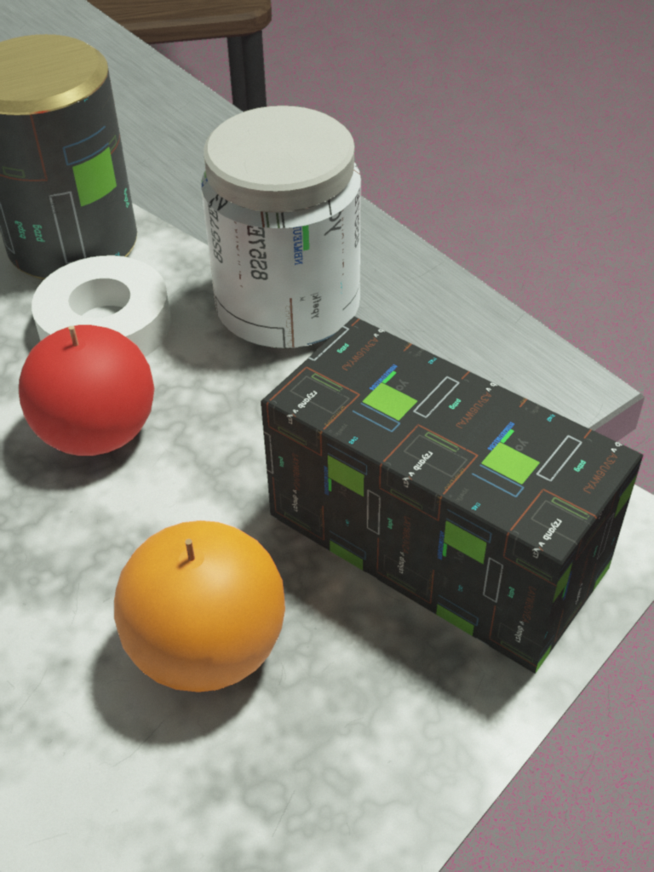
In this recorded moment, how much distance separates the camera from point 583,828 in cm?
111.7

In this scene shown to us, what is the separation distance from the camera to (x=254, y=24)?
4.517 ft

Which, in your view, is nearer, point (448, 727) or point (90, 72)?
point (448, 727)

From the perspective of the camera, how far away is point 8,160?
537 mm

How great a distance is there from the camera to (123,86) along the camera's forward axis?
29.24 inches

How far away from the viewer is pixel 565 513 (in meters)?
0.386

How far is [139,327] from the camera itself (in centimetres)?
54.0

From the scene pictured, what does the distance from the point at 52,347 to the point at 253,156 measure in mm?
127

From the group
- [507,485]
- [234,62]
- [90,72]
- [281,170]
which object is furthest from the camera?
[234,62]

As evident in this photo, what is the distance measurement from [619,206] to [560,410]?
4.687 feet

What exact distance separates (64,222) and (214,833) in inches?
12.77

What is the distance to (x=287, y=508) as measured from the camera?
18.40 inches

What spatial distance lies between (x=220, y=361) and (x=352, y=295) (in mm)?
75

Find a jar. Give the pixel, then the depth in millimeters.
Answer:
(283, 225), 493 millimeters

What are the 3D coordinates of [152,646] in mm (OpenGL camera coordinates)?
(-62, -75, -387)

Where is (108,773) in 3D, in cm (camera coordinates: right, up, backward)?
(-8.1, -12.5, -40.0)

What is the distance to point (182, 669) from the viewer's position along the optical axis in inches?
15.30

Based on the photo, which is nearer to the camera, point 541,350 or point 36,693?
point 36,693
